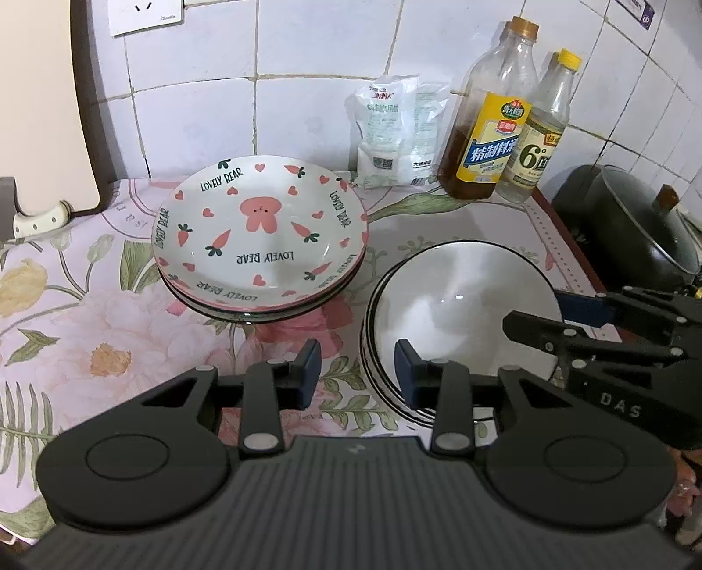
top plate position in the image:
(259, 233)
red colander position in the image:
not in the image
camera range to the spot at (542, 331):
16 cm
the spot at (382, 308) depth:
20 cm
